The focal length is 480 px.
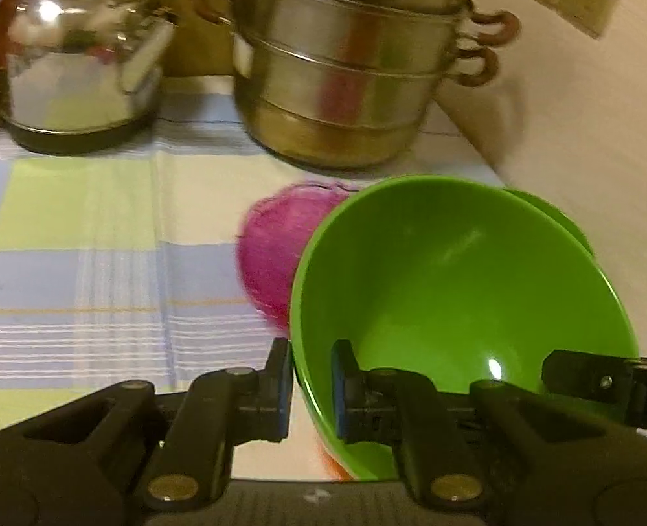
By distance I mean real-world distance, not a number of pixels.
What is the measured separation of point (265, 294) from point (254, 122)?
25.7 cm

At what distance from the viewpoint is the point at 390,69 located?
18.65 inches

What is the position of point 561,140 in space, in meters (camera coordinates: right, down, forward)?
(0.305, -0.152, 0.550)

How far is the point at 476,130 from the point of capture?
0.705 meters

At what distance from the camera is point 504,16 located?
1.592 feet

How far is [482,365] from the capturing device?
8.66 inches

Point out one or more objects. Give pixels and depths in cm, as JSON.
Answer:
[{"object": "large green bowl", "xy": [459, 289], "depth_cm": 22.4}, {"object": "chequered cloth", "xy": [22, 261], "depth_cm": 39.2}, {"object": "shiny kettle", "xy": [83, 49], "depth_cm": 43.3}, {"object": "pink translucent bowl", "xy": [272, 254], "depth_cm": 43.3}, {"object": "steel steamer pot", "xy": [353, 42], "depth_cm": 44.7}]

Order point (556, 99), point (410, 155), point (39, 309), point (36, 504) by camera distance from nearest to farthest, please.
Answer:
point (36, 504), point (39, 309), point (556, 99), point (410, 155)

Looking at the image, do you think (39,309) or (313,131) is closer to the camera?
(39,309)

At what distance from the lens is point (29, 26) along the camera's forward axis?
400mm

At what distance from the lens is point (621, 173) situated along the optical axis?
1.531 ft

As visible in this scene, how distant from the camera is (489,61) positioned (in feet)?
1.720

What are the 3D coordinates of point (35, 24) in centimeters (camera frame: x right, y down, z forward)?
(-30.8, -24.9, 40.1)

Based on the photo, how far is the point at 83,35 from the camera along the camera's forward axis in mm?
425

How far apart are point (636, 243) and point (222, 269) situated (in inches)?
17.43

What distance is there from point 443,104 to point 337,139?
0.335 m

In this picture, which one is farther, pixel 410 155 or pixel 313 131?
pixel 410 155

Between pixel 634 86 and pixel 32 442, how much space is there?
579 millimetres
